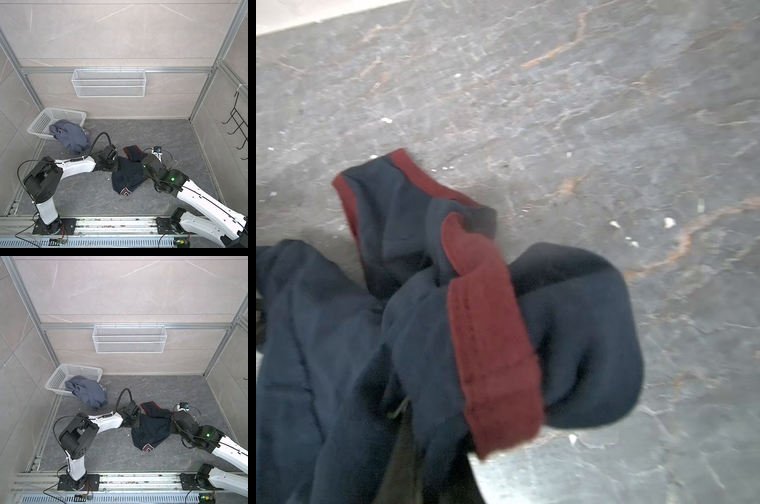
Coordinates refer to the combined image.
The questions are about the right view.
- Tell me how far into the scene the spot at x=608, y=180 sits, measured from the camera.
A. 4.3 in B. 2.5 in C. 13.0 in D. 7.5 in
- C
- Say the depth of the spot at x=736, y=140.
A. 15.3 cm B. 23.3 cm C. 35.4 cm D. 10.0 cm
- C
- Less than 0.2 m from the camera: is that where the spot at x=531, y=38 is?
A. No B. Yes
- A
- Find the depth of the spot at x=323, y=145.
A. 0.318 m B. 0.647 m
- A
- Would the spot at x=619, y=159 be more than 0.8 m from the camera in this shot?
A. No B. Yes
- A
